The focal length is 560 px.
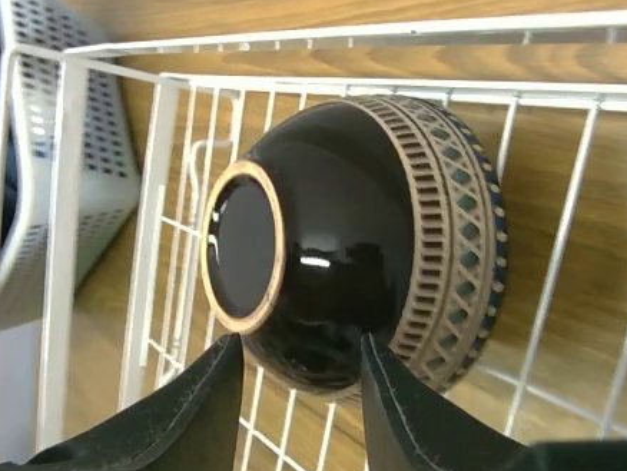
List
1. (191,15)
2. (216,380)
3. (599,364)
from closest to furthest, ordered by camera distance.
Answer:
(216,380) < (599,364) < (191,15)

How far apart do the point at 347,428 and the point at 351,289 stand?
0.169 metres

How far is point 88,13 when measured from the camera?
24.21 inches

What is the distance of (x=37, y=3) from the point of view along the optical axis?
49.0 centimetres

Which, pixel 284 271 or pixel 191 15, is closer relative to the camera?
pixel 284 271

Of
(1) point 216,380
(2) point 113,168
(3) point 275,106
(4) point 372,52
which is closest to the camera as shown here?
(1) point 216,380

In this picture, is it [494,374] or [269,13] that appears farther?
[269,13]

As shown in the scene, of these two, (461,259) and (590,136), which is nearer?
(461,259)

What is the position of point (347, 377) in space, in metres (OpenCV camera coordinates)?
(0.010, 0.041, 0.159)

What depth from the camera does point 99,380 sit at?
1.910ft

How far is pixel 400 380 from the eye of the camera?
4.19 inches

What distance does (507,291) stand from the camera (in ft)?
0.737

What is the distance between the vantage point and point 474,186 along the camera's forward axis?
0.531 ft

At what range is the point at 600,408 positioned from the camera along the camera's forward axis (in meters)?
0.194

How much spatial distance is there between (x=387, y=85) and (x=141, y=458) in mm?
233

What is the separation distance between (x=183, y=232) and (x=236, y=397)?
1.050ft

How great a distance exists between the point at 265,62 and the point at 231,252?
0.711 ft

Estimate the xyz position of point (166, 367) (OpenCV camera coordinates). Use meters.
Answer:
(-0.121, 0.109, 0.459)

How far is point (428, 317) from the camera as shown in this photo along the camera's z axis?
0.508 feet

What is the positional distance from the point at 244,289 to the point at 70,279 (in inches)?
7.99

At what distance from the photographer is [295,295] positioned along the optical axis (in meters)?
0.152

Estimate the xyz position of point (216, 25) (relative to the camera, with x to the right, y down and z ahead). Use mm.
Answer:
(-68, -148, 407)

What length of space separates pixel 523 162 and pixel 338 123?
93 millimetres
